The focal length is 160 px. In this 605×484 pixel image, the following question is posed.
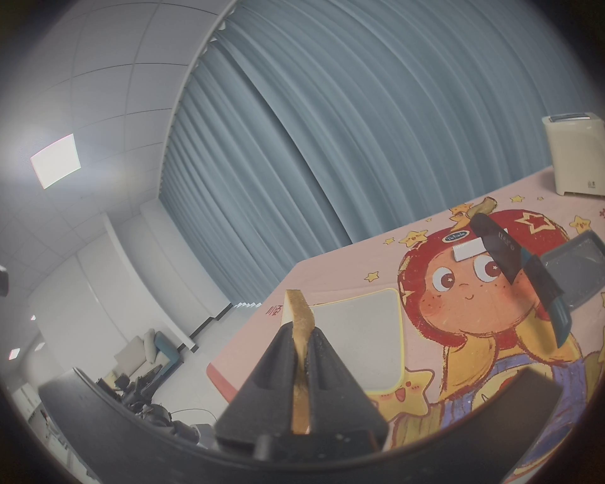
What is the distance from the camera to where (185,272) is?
2.815 m

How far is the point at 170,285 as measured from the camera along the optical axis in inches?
105.70

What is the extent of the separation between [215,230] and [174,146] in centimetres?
133.0

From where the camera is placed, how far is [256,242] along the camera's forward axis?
5.647 feet

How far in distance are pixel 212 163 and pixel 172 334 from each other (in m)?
3.105

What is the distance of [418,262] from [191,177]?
7.913ft

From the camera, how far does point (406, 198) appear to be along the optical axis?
839 mm

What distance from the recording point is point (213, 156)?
1.412 m

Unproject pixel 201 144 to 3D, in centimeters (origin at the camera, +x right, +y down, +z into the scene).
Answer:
(-107.8, -103.6, 141.3)

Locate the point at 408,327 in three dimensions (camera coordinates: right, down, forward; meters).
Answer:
(0.158, 0.128, 0.201)

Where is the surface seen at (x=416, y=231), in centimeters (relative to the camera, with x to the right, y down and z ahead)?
(32.2, -3.0, 40.6)

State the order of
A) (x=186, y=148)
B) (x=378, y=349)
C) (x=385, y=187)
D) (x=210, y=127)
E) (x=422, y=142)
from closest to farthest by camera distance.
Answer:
(x=378, y=349) < (x=422, y=142) < (x=385, y=187) < (x=210, y=127) < (x=186, y=148)

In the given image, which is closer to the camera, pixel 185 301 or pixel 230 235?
pixel 230 235

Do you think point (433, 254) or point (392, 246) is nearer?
point (433, 254)

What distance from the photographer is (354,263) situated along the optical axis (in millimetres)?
467

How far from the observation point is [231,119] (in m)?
1.113

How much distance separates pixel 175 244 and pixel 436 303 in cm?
379.8

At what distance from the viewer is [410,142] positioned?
0.684m

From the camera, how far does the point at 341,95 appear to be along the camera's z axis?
0.702 meters

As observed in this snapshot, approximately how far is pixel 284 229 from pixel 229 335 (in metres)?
1.893

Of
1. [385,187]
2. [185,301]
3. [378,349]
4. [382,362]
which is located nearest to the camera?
[382,362]

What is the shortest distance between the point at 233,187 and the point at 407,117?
1486mm
